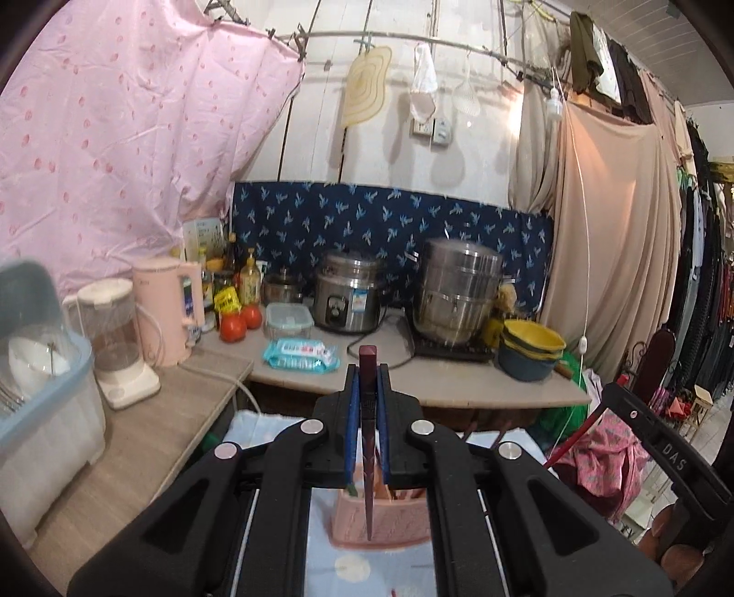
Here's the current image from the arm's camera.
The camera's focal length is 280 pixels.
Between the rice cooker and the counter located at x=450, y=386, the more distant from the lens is the rice cooker.
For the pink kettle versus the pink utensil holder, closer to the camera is the pink utensil holder.
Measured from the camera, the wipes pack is 712 mm away.
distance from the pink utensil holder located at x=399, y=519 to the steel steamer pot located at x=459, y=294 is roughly 662 mm
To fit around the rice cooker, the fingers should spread 217 mm.
